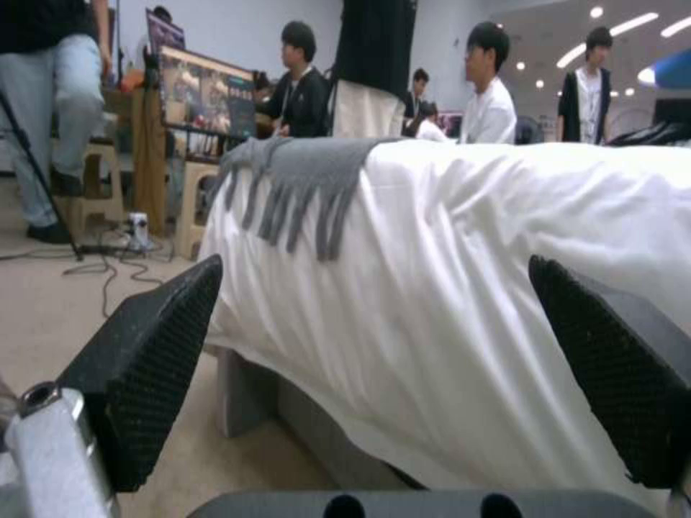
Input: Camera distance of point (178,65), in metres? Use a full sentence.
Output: Looking through the camera, point (178,65) is about 1.954 metres away.
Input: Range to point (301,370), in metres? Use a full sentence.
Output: From the lens, point (301,370) is about 0.535 metres away.
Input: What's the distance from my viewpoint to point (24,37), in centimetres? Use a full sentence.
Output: Point (24,37) has a depth from the camera of 176.8 centimetres.
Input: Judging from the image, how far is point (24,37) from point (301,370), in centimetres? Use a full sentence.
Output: The actual distance between point (24,37) and point (301,370) is close to 220.4 centimetres.
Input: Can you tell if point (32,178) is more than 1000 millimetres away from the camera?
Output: yes
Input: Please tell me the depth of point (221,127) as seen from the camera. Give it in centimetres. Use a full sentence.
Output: Point (221,127) is at a depth of 209.1 centimetres.
